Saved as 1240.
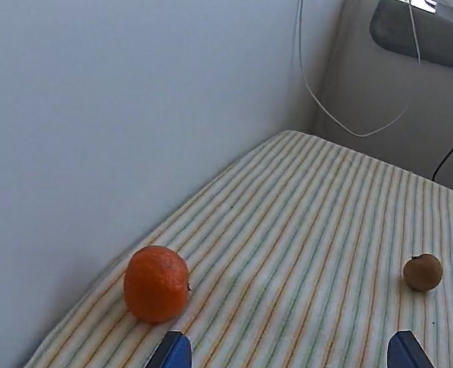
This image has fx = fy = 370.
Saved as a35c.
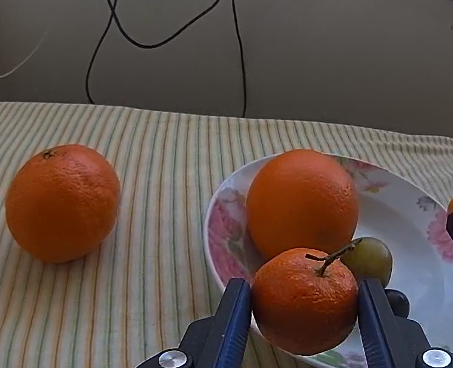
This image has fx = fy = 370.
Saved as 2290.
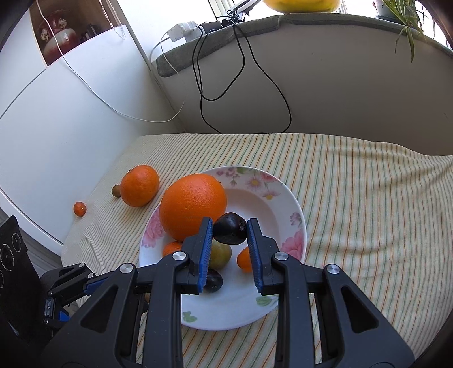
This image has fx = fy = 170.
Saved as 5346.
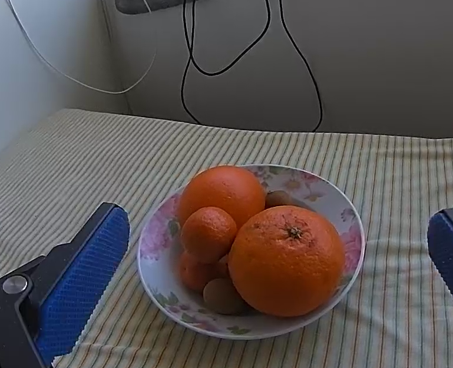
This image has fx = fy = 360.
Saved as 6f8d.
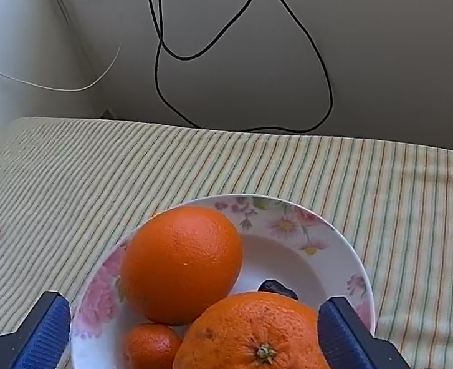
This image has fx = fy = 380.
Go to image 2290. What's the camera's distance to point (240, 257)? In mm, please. 141 mm
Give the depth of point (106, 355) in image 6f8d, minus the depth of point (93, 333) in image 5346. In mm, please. -55 mm
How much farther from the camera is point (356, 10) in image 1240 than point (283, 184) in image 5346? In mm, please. 163 mm
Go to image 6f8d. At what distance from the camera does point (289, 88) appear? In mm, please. 525 mm
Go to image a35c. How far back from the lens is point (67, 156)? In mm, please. 198 mm
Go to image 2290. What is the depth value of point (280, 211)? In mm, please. 158 mm
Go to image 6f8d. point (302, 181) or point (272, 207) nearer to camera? point (272, 207)
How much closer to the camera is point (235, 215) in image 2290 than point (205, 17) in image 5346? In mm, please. 442 mm
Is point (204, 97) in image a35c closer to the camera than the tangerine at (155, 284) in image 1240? no
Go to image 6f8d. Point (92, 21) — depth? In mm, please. 558 mm
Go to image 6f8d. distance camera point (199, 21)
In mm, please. 492 mm
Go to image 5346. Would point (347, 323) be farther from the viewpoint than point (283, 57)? no
